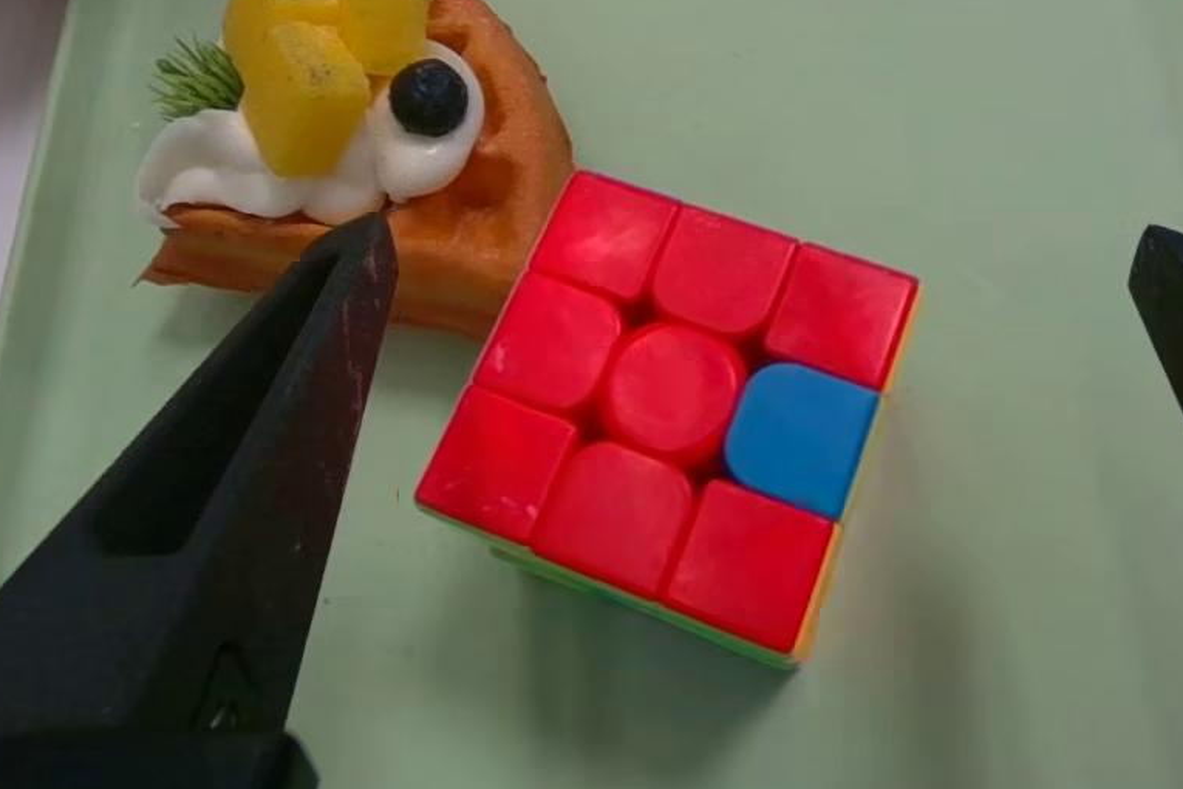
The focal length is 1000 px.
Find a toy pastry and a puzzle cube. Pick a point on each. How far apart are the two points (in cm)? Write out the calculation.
Toy pastry: at (356, 121), depth: about 17.0 cm
Puzzle cube: at (673, 415), depth: about 13.8 cm
Difference in the image plane: about 7.1 cm
Depth difference = 17.0 - 13.8 = 3.2 cm
Distance = sqrt(difference in the image plane^2 + depth difference^2) = sqrt(7.1^2 + 3.2^2) = 7.8 cm
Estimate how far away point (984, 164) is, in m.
0.213
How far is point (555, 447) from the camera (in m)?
0.138
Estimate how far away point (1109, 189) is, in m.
0.208
